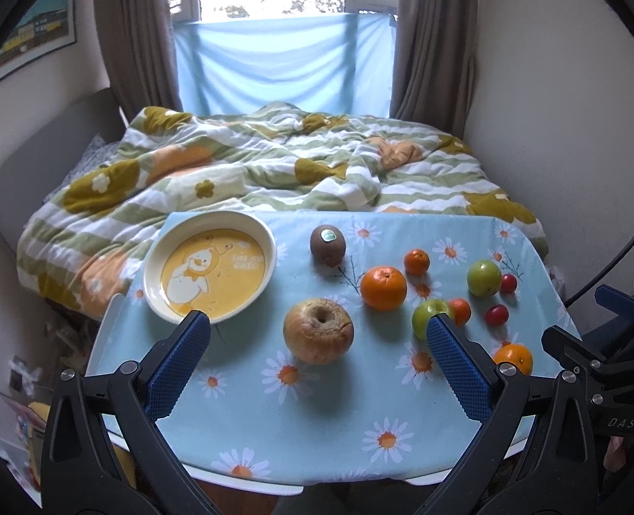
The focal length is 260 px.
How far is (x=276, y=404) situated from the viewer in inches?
9.42

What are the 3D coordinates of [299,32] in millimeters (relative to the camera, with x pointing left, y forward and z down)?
(101, 1006, -1223)

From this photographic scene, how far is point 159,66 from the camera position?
91.2 centimetres

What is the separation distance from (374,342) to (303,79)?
1471mm

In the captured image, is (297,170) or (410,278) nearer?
(410,278)

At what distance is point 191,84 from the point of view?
1176mm

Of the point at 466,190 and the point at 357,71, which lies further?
the point at 357,71

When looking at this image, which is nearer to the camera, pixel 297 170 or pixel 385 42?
pixel 297 170

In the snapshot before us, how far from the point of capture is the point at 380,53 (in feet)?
3.58

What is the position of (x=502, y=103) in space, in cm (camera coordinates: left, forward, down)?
(-84.0, 77.2, -67.3)

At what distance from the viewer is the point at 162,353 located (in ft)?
0.24

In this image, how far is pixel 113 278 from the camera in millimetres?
548

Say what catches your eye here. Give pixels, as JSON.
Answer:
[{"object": "green apple", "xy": [425, 314]}]

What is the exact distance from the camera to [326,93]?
1297mm

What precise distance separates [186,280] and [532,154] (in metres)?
1.16

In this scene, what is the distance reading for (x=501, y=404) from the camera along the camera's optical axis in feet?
0.16

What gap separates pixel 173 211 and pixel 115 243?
8.85 inches

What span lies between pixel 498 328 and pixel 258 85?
5.183 ft
